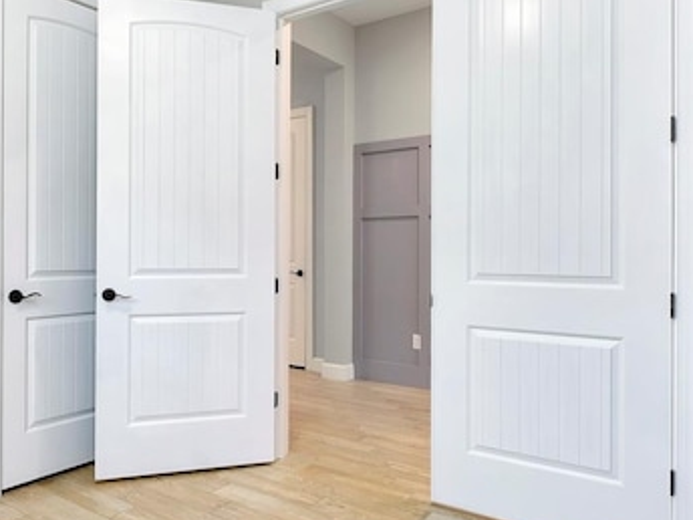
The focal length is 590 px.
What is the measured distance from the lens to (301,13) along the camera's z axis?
287 centimetres

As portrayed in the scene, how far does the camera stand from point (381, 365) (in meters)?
4.81

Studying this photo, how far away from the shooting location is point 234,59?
2786 millimetres

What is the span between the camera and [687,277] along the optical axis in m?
1.99

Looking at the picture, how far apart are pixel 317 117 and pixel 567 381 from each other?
3465 millimetres

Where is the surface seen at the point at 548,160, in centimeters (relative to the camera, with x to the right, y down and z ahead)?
(74, -37, 221)

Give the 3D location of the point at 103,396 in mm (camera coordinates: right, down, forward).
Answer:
(-1111, 616, 2616)

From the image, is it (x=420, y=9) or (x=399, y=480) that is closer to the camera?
(x=399, y=480)

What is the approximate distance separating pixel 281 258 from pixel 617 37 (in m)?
1.73

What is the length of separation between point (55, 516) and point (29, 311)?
34.2 inches

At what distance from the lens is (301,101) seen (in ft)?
16.8

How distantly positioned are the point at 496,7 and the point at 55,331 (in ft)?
7.78

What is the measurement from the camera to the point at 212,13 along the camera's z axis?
274cm

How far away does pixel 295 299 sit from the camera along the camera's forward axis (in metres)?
5.16

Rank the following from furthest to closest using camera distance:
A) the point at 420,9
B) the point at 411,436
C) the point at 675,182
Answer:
the point at 420,9, the point at 411,436, the point at 675,182

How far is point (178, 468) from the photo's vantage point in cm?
274

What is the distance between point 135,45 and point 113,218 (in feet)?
2.66

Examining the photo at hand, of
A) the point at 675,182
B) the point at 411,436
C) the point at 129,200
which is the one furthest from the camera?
the point at 411,436

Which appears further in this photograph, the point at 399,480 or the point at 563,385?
the point at 399,480

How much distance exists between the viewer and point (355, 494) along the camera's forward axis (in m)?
2.57

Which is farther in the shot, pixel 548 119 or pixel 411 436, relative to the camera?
pixel 411 436

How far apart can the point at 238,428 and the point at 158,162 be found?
4.37 feet

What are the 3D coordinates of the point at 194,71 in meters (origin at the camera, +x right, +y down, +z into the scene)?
(-0.73, -0.90, 2.71)
